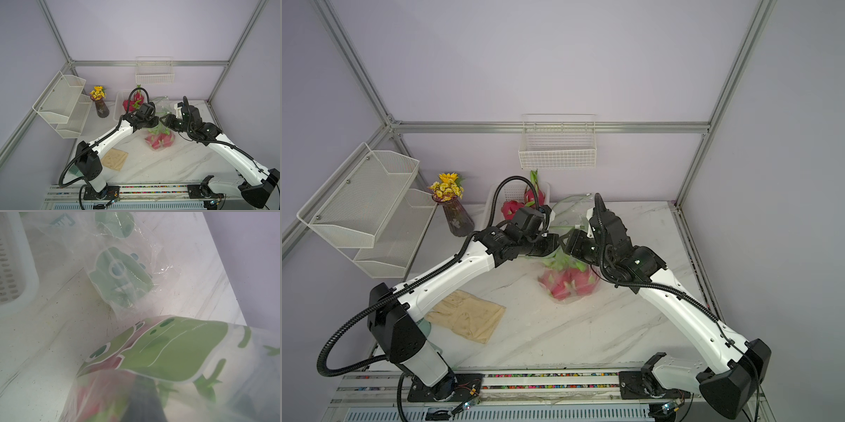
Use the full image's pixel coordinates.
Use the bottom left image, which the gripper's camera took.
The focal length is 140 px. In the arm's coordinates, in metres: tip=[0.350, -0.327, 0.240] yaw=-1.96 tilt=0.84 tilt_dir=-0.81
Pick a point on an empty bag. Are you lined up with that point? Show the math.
Empty bag: at (120, 269)
Spot straight below the gripper: (101, 358)
Error right in the image ~ 0.027 m
Error up in the image ~ 0.197 m
Image right, in the arm's axes = (cos(yaw), sin(yaw)) = (cos(-1.96), sin(-1.96)) = (-0.379, -0.925)
Image up, in the arm's axes = (-sin(yaw), cos(yaw)) = (0.925, -0.379)
Move = error right * image right + error up * image up = 0.027 * (-0.379, -0.925) + 0.197 * (0.925, -0.379) = (0.172, -0.100) m
Target = tip + move = (0.350, -0.327) + (0.172, -0.100) = (0.522, -0.427) m
Length of the move = sqrt(0.172**2 + (-0.100)**2) = 0.199 m
Lined up (within 0.02 m)? 0.199 >= 0.02, so no
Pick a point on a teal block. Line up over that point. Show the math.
Teal block: at (62, 219)
Spot straight below the gripper: (101, 358)
Error right in the image ~ -0.109 m
Error up in the image ~ 0.277 m
Image right, in the arm's axes = (cos(yaw), sin(yaw)) = (cos(-1.96), sin(-1.96)) = (-0.379, -0.925)
Image up, in the arm's axes = (-sin(yaw), cos(yaw)) = (0.925, -0.379)
Move = error right * image right + error up * image up = -0.109 * (-0.379, -0.925) + 0.277 * (0.925, -0.379) = (0.298, -0.004) m
Target = tip + move = (0.350, -0.327) + (0.298, -0.004) = (0.648, -0.331) m
Length of the move = sqrt(0.298**2 + (-0.004)**2) = 0.298 m
Lined up to begin with (within 0.02 m)? 0.298 >= 0.02, so no
